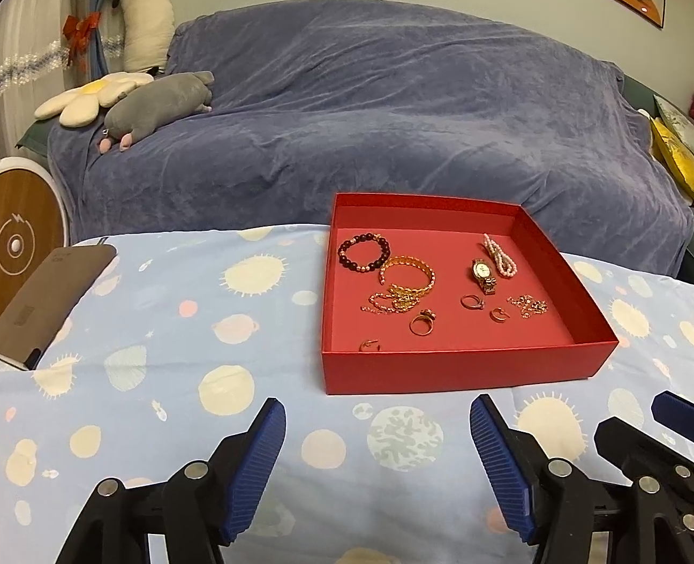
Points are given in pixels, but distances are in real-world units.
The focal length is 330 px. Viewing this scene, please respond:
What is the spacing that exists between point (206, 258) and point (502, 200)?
2.290 feet

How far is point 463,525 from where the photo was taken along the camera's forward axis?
0.154 meters

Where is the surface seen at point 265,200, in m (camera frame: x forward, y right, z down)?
(0.815, -0.209, -0.210)

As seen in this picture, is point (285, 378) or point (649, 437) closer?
point (649, 437)

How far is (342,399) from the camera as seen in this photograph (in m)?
0.229

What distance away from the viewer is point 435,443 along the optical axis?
7.86 inches

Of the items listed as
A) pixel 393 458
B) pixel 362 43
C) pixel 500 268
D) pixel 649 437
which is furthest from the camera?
pixel 362 43

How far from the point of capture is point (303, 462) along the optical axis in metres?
0.191

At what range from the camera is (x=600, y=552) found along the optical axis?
116 millimetres

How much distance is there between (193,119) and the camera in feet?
3.085

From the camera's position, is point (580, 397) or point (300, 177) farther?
point (300, 177)

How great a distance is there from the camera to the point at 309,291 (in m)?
0.320

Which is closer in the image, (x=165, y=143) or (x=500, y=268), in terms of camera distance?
(x=500, y=268)

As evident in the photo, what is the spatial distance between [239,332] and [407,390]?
5.88 inches

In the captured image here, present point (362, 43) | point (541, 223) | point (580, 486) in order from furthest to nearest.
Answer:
point (362, 43) → point (541, 223) → point (580, 486)

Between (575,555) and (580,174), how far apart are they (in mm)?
999

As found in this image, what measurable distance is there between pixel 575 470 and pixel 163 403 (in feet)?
0.859

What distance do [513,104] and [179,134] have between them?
3.639 feet

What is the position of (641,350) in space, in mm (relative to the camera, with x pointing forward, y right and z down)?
(257, 328, 66)

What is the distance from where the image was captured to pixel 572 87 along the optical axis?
0.973 m

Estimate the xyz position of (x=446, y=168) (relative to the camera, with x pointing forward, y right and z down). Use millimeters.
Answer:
(746, 233, -280)

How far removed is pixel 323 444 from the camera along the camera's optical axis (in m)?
0.201

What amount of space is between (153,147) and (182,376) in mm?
855
